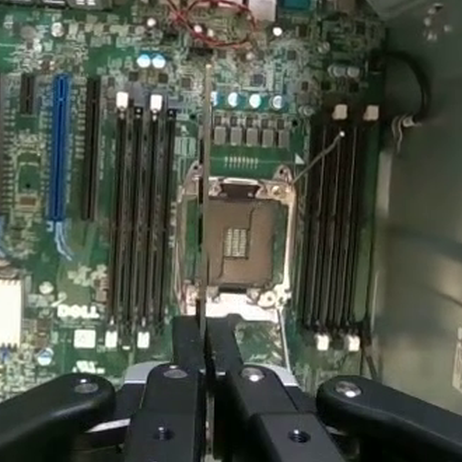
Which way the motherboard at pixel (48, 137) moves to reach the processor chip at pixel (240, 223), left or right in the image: right.
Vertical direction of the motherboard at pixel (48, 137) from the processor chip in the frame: up
